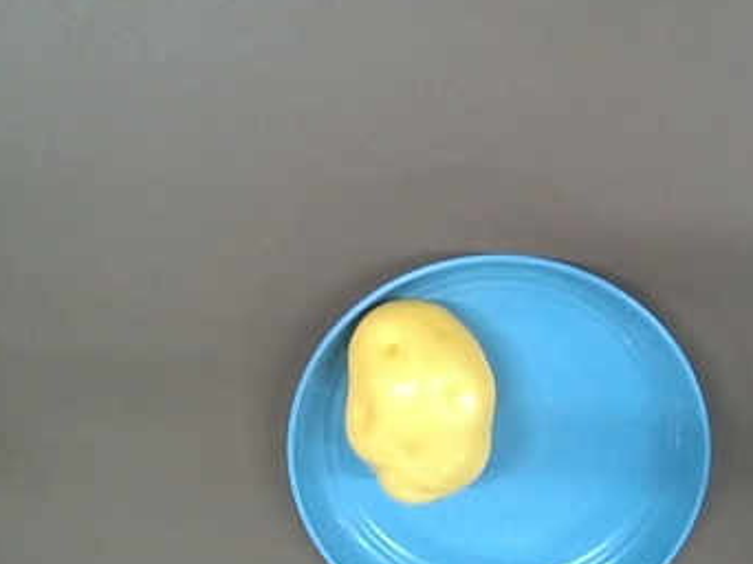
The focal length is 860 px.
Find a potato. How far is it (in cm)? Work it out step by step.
Position in the image: (419, 402)
Opposite edges: (421, 300), (421, 503)
Size in the image = 503 - 300 = 203 px
Physical size ≈ 9.1 cm
Depth = focal length · physical size / size in the image = 860 · 9.1 / 203 = 38.6 cm
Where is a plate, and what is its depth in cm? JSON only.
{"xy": [628, 461], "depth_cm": 42.1}
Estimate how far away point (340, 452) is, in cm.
41.6
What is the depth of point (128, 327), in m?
0.409
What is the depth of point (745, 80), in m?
0.375
